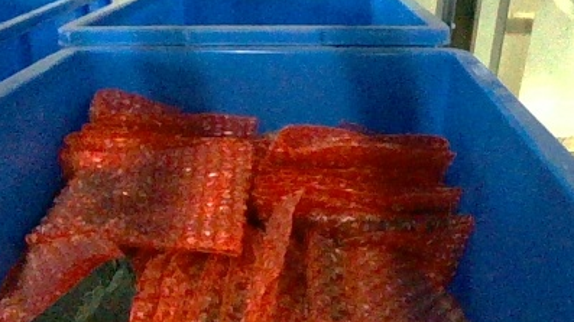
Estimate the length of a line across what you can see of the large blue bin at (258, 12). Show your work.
True size ≈ 35.4 cm
Edges: (93, 12), (430, 12)
Apparent size = 430 − 93 = 337 px
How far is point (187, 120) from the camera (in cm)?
47.8
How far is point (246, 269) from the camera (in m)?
0.349
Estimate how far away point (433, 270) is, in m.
0.417
